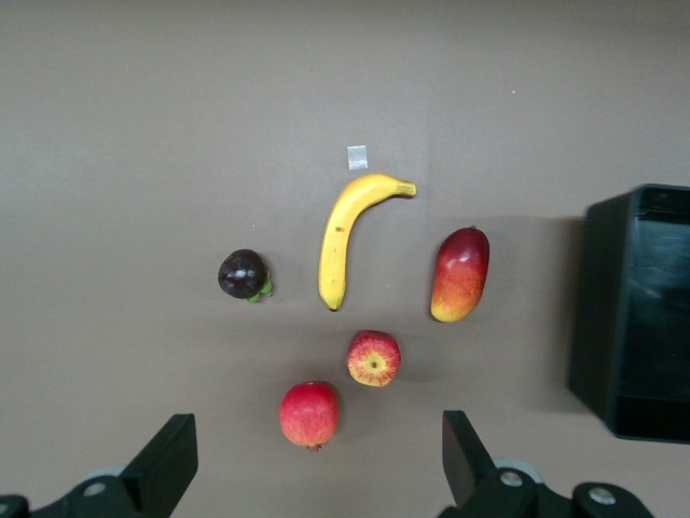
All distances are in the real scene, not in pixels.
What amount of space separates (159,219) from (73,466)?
14.89 inches

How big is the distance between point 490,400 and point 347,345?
8.14 inches

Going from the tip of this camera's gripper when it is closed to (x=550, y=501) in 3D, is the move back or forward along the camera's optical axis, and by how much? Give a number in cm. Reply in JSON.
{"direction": "back", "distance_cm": 6.2}

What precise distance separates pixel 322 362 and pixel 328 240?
0.17 metres

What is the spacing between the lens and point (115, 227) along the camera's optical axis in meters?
0.56

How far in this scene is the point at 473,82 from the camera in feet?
1.74

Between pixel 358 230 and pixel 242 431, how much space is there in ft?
1.06

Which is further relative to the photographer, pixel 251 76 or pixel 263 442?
pixel 263 442

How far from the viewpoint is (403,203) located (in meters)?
0.55

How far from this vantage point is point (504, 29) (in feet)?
1.71

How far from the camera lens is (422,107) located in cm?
53.4

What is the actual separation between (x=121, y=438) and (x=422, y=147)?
22.77 inches

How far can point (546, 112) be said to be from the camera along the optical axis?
0.53 meters

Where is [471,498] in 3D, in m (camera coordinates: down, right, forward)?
(0.056, 0.030, 0.100)

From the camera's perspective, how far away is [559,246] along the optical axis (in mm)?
543

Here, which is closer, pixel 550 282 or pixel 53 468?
pixel 550 282

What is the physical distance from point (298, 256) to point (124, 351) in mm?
278

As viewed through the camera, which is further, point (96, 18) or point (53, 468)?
point (53, 468)

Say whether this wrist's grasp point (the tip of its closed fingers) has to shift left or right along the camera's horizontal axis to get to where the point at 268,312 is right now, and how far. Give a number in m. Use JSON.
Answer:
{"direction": "left", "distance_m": 0.097}

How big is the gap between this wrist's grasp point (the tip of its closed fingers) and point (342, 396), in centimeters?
42.4

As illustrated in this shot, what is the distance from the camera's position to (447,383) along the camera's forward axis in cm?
56.4

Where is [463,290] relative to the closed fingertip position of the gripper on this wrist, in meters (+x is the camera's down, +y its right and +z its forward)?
(-0.030, 0.147, 0.334)

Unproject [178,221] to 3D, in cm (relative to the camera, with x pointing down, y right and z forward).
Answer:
(-5.6, -22.7, 55.7)

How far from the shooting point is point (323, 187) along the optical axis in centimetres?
54.7

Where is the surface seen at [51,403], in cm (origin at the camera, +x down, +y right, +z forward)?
(19.7, -42.1, 58.6)
